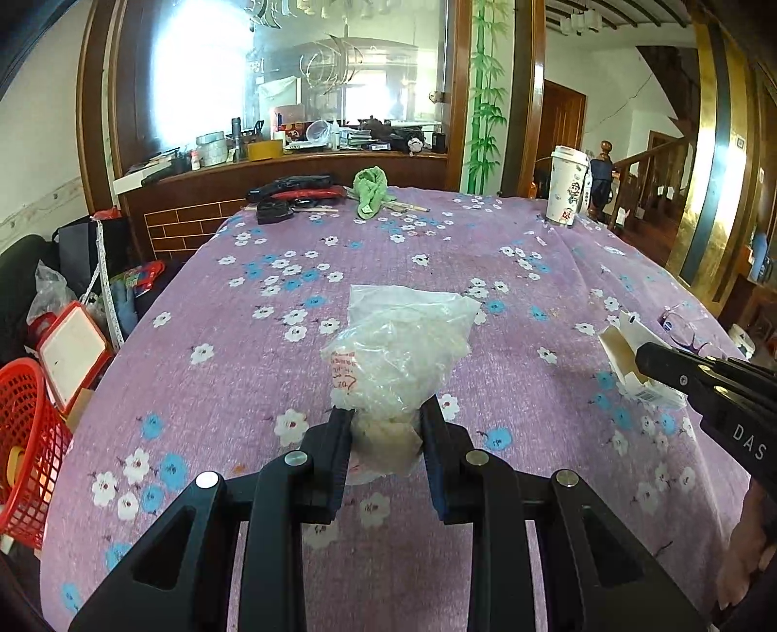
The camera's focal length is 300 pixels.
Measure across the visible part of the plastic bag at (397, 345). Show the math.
Real size ~ 6.0 cm
Edges: (353, 440), (423, 291)
Size in the image = sqrt((423 - 353)**2 + (440 - 291)**2) = 165 px
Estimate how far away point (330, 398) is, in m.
0.197
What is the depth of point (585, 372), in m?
0.221
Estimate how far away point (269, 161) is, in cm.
69.3
